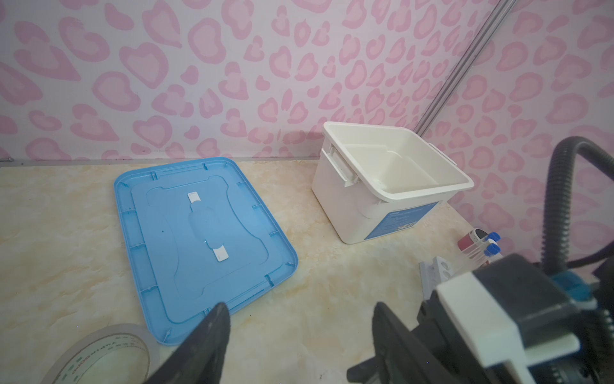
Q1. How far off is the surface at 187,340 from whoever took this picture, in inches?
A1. 2.8 inches.

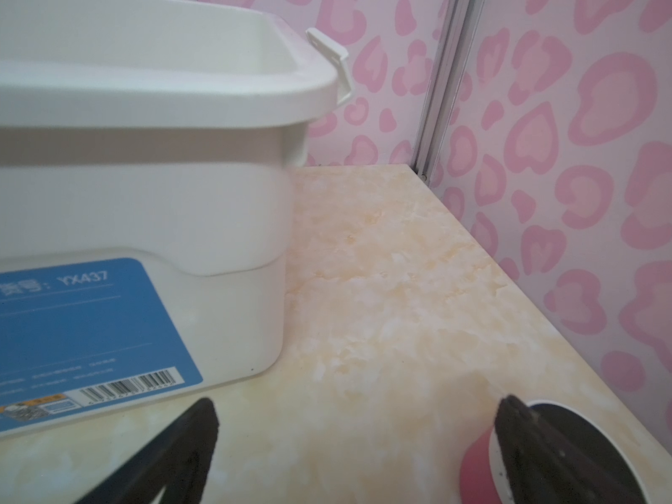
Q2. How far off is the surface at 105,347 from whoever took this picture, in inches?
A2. 5.1 inches.

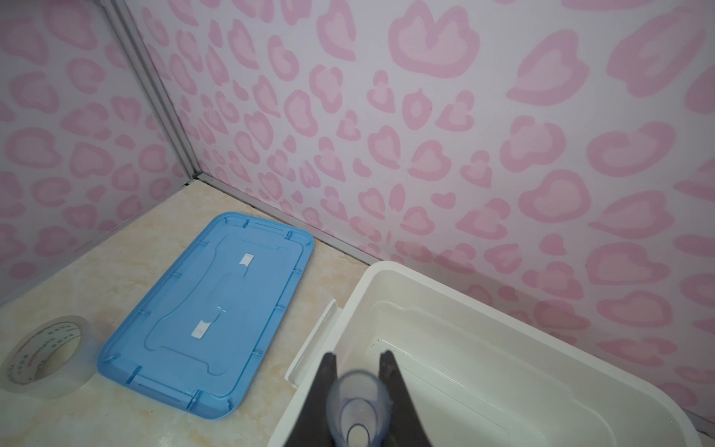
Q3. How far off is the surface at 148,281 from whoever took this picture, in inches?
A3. 18.9 inches.

